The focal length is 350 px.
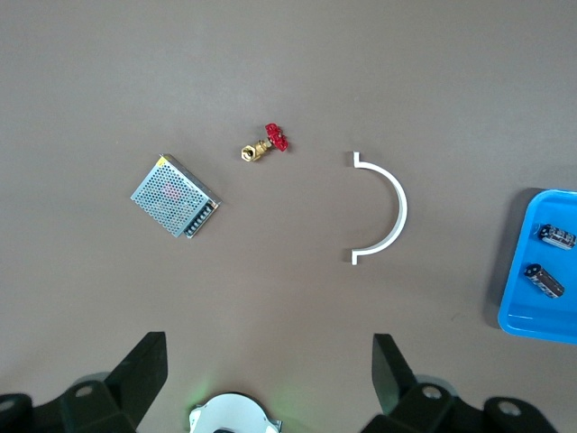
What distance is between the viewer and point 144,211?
663mm

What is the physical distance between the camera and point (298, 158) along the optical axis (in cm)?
61.7

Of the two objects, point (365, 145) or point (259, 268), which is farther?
point (259, 268)

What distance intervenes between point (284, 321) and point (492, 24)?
62.1cm

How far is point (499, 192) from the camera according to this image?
0.599 m

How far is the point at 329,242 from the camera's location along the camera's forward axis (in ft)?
2.112

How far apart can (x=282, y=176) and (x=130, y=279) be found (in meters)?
0.371

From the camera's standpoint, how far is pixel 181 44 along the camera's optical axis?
0.595 m

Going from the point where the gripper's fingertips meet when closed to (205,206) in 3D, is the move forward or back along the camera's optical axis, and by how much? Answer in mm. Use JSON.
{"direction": "forward", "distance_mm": 455}

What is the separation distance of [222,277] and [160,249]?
0.434 ft

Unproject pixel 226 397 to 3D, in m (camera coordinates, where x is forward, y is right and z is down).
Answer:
(0.717, -0.133, 0.365)

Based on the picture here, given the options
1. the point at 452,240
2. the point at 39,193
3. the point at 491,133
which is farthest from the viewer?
the point at 39,193

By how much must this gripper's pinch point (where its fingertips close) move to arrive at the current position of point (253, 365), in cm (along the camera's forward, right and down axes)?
(54.8, -6.7, 23.5)

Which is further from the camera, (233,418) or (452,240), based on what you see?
(233,418)

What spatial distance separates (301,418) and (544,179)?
64.9 centimetres

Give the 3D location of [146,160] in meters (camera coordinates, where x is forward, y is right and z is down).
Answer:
(0.642, -0.267, -0.111)

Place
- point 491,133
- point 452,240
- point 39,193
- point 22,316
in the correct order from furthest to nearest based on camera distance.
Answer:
1. point 22,316
2. point 39,193
3. point 452,240
4. point 491,133

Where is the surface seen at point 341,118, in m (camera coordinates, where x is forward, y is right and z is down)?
(0.596, 0.085, -0.174)

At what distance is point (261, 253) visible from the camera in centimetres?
66.0

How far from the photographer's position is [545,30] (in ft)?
1.776

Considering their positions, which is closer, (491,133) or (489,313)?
(491,133)

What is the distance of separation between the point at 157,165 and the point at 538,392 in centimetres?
83.2

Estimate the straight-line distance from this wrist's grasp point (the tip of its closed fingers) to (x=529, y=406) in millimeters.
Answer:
103

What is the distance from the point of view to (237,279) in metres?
0.676

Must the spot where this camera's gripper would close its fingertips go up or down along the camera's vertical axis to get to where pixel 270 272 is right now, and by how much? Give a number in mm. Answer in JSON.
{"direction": "down", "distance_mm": 38}

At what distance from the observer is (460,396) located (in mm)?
687

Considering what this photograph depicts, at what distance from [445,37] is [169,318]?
0.714 meters
